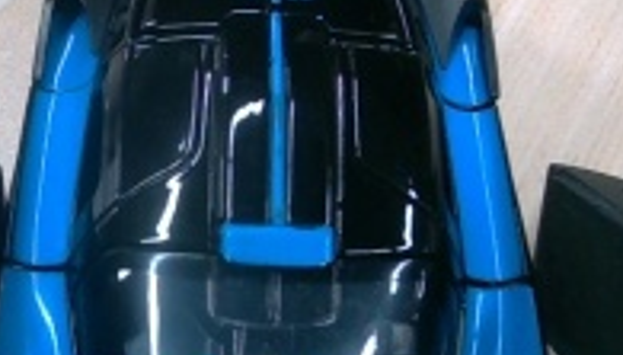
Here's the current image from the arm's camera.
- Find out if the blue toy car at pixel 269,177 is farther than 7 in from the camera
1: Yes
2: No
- 2
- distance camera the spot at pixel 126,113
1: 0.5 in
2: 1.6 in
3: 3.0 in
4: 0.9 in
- 3
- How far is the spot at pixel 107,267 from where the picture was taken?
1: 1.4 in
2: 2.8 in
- 2
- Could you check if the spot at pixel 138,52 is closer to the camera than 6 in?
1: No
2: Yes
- 2
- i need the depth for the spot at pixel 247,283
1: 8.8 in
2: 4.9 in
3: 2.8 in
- 3
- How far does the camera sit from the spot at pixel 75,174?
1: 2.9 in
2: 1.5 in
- 1
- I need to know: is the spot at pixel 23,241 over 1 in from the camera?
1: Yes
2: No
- 1
